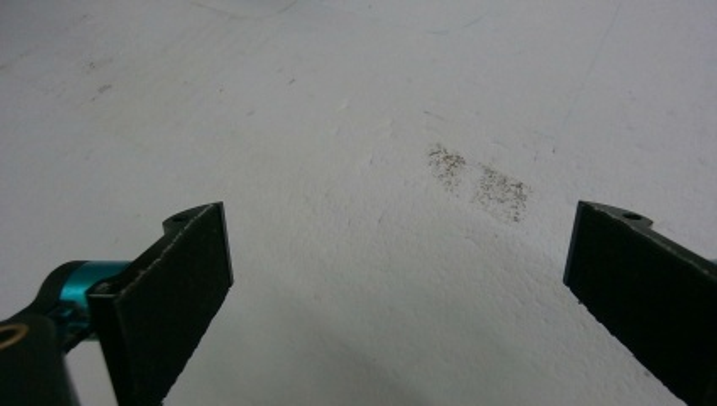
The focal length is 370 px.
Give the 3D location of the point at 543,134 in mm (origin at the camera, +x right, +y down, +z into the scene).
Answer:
(91, -33, 179)

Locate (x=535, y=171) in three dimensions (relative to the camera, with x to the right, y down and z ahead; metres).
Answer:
(0.081, -0.014, 0.168)

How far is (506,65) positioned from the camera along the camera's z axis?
0.208 m

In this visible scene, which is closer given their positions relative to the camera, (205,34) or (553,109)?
(553,109)

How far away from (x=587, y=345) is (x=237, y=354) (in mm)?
128

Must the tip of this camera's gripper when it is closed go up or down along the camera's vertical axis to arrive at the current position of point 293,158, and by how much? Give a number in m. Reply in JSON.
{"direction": "up", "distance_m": 0.029}

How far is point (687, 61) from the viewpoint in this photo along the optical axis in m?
0.193

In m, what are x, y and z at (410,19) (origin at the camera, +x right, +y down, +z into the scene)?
(0.034, -0.120, 0.241)

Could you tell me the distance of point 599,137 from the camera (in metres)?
0.174

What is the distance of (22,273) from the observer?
0.170 m

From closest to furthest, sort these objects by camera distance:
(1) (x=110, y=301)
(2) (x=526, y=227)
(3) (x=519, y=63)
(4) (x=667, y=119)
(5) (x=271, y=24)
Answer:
(1) (x=110, y=301) < (2) (x=526, y=227) < (4) (x=667, y=119) < (3) (x=519, y=63) < (5) (x=271, y=24)

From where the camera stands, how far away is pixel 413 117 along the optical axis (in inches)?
7.63

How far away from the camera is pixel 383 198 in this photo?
6.68 inches

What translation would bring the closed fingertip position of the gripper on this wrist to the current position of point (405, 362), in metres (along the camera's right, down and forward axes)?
(0.008, 0.051, 0.020)

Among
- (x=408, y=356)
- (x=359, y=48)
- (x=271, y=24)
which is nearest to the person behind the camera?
(x=408, y=356)

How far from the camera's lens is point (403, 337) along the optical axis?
137 millimetres

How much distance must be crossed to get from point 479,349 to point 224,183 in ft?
0.453

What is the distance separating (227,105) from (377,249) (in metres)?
0.129

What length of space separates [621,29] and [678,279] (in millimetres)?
209

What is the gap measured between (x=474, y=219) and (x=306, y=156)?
0.286 ft

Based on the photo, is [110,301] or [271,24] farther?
[271,24]

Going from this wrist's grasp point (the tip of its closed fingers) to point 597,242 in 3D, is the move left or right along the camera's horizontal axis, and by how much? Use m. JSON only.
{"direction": "right", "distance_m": 0.048}

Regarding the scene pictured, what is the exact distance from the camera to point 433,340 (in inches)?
5.32

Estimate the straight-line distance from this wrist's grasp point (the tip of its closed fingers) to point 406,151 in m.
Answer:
0.079

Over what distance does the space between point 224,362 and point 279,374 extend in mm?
23

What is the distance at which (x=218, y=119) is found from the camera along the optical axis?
21.0cm
